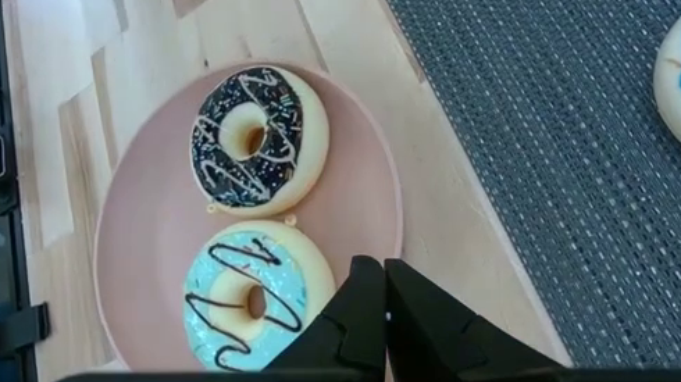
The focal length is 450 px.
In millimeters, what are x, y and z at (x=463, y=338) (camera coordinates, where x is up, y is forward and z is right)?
(-22, 67, 18)

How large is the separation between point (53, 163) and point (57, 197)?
0.101 ft

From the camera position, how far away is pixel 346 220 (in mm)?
235

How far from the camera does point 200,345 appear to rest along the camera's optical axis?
220 millimetres

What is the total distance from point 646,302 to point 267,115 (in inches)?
7.45

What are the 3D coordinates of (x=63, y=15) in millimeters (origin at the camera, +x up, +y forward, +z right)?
(153, 397, -243)

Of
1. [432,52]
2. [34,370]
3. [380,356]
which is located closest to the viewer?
[380,356]

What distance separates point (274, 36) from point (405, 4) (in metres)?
0.086

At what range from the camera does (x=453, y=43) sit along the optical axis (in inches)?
9.57

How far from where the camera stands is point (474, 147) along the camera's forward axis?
0.740 feet

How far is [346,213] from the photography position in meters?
0.236

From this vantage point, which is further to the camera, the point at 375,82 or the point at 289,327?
the point at 375,82

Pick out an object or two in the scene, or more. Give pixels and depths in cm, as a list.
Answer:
- pink plate [150,242]: 28.2 cm
- dark brown donut [257,136]: 24.4 cm
- wooden tabletop [159,28]: 34.0 cm
- light blue donut [257,297]: 23.1 cm

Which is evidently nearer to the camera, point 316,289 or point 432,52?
point 316,289

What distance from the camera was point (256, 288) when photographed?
9.08 inches

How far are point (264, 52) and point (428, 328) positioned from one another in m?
0.256

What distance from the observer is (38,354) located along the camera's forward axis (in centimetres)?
31.0

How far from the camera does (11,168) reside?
14.32 inches
